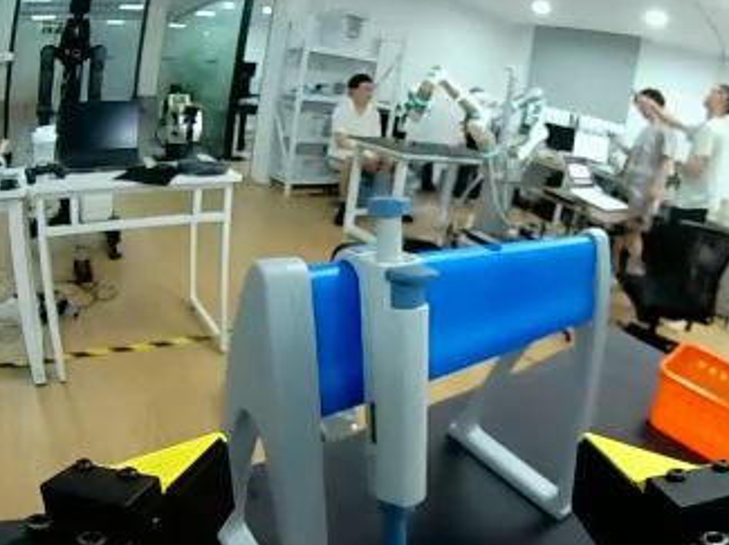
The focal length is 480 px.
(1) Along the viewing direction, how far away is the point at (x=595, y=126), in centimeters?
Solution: 517.8 centimeters
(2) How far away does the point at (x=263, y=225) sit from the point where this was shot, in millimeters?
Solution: 3602 millimeters
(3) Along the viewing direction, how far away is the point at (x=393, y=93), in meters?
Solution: 5.023 meters
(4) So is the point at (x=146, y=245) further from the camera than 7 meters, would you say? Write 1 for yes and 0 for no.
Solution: 0
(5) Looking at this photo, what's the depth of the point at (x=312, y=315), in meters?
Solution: 0.197 meters
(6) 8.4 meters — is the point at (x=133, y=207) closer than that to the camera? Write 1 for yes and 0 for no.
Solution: 1
